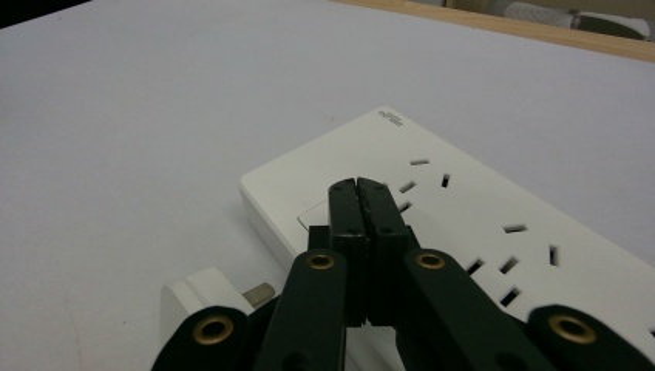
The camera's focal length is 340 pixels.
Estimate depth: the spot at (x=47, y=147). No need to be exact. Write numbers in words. Twenty centimetres
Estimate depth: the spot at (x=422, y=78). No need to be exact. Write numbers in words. Twenty-four centimetres
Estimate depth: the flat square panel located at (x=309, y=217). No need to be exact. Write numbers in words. Twelve centimetres
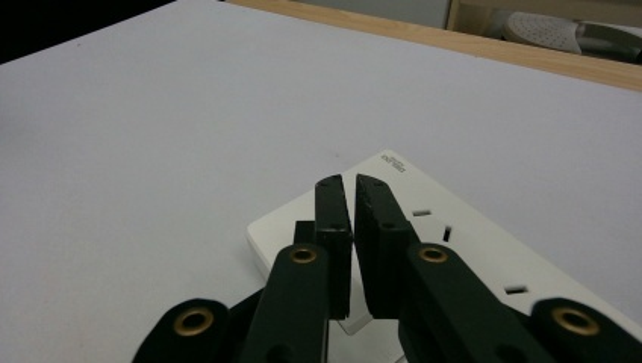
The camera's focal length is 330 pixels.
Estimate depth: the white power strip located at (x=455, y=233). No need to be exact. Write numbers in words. Thirteen centimetres
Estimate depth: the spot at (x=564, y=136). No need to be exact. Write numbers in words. Twenty-one centimetres
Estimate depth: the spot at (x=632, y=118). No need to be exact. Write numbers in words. Twenty-one centimetres
